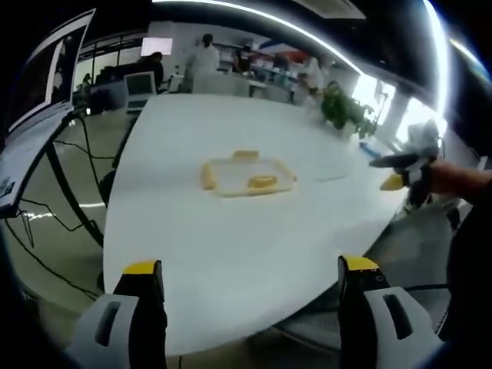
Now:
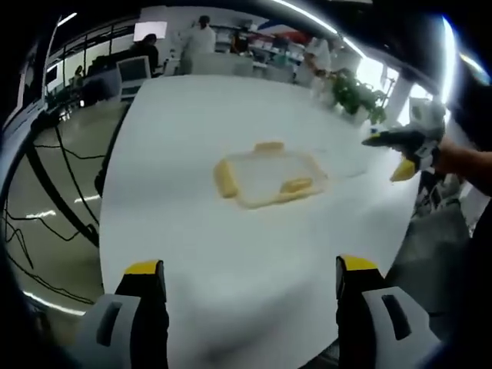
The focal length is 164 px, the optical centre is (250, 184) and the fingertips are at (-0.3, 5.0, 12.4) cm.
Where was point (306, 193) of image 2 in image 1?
[274, 190]
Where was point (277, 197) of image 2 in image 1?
[248, 191]
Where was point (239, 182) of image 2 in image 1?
[217, 178]
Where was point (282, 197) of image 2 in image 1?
[252, 191]
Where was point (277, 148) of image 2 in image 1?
[253, 155]
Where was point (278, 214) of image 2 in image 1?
[247, 205]
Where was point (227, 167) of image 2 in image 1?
[209, 168]
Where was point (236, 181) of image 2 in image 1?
[215, 177]
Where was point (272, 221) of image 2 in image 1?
[240, 208]
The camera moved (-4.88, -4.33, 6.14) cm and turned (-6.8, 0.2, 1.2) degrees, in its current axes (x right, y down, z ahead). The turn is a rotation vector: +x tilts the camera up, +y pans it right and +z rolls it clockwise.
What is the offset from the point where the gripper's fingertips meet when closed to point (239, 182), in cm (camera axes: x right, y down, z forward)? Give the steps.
In image 1: (217, 178)
Lens distortion: small
With the camera's turn undone = (217, 178) rotated by (6.8, -0.2, -1.2) degrees = (216, 159)
Shift in x = 216 - 239 = -23 px
Pixels from centre = 216 - 250 = -34 px
Depth = (focal length * move right - pixels from centre * move ahead) / shift = (164 * (-4.88) - (-34) * 6.14) / (-23) = (-800.32 - (-208.76)) / (-23) = -591.56 / (-23) = 25.7 cm
Right of the camera = (x - centre x) * depth / focal length = (239 - 250) * 25.7 / 164 = -1.7 cm
Down from the camera = (y - centre y) * depth / focal length = (182 - 184) * 25.7 / 164 = -0.3 cm
From the fingertips = (right, down, depth) - fingertips = (-1.7, -0.3, 25.7) - (-0.3, 5.0, 12.4) = (-1.4, -5.3, 13.3) cm
Between the fingers? no
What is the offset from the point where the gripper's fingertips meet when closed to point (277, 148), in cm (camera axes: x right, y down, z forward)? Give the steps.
In image 1: (253, 155)
Lens distortion: too large to triangulate
Depth by eye: about 30.0 cm
Right of the camera: about 5.1 cm
Down from the camera: about -6.8 cm
From the fingertips = (right, down, depth) - fingertips = (5.1, -6.8, 30.0) - (-0.3, 5.0, 12.4) = (5.4, -11.8, 17.6) cm
Between the fingers? no
